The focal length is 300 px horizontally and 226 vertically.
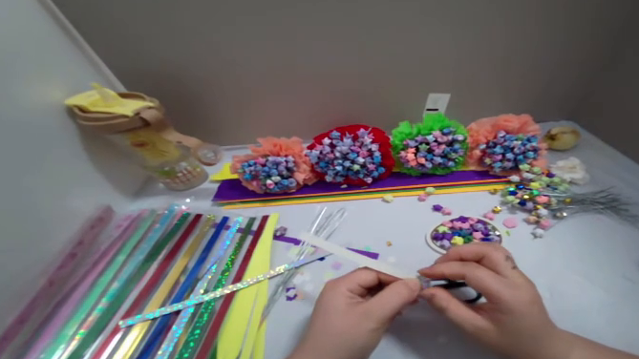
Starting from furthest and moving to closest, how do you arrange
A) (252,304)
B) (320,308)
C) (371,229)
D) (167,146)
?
1. (167,146)
2. (371,229)
3. (252,304)
4. (320,308)

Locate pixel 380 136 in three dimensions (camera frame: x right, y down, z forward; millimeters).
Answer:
(88, -80, 423)

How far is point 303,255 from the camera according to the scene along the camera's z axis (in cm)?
37.6

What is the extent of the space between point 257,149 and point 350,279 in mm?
279

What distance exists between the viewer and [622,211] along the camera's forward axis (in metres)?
0.327

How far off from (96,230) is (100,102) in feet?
0.697

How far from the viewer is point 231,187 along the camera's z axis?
0.501 m

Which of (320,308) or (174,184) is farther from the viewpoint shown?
(174,184)

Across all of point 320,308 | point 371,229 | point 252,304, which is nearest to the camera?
point 320,308

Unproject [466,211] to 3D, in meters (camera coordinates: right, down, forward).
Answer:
(0.200, 0.058, 0.377)

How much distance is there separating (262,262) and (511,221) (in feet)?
1.065

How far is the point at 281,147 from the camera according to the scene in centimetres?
43.7

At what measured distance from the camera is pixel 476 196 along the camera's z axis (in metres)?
0.398

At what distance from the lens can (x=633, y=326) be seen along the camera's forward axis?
0.228 metres

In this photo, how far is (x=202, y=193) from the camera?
49.8 cm

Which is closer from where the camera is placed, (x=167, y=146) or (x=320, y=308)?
(x=320, y=308)

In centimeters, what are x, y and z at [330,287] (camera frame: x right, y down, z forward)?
(1.0, 11.8, 24.5)

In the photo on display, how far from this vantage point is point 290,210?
0.444 m

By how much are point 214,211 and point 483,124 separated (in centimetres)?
42.8

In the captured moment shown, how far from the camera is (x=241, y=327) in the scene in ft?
1.039

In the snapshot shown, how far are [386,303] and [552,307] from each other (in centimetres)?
20.2

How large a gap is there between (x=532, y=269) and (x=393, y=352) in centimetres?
19.2
